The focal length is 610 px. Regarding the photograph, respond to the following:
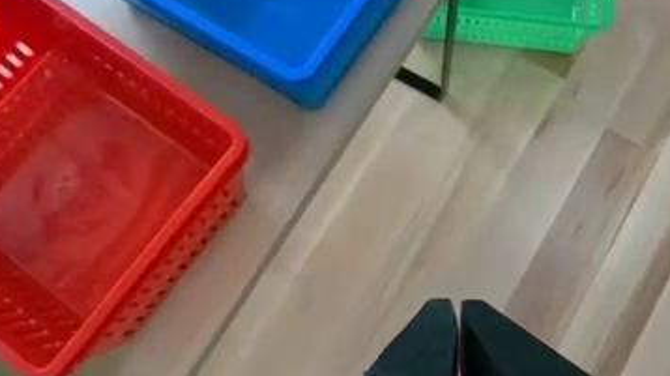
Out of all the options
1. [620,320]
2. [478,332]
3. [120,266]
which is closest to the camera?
[478,332]

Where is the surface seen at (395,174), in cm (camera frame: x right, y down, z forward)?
(4.4, -0.9, 43.0)

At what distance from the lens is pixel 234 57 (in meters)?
0.258

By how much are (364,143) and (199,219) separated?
0.735 ft

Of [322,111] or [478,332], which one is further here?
[322,111]

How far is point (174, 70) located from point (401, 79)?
0.191 m

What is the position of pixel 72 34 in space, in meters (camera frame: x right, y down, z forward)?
(-0.109, -0.064, 0.273)

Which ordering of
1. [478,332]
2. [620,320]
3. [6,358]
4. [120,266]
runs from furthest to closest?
1. [620,320]
2. [120,266]
3. [6,358]
4. [478,332]

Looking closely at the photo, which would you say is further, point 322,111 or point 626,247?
point 626,247

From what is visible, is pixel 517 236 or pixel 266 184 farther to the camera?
pixel 517 236

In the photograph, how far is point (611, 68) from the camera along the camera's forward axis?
0.434 meters

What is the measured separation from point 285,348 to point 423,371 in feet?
1.121

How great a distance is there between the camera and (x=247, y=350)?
0.405 meters

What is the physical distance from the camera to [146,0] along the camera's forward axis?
0.263 m

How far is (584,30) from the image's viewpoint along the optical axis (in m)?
0.400

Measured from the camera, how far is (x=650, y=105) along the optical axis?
42.1 cm

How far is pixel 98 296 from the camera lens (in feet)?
0.916

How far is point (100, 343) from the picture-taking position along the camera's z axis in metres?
0.240

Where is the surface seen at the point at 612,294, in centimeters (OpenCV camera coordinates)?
(18.6, 7.1, 38.3)

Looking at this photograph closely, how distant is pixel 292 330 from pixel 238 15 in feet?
0.666

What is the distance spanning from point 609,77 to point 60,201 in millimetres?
366

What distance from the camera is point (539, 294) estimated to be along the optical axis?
15.36 inches

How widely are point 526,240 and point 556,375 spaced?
34.8 cm
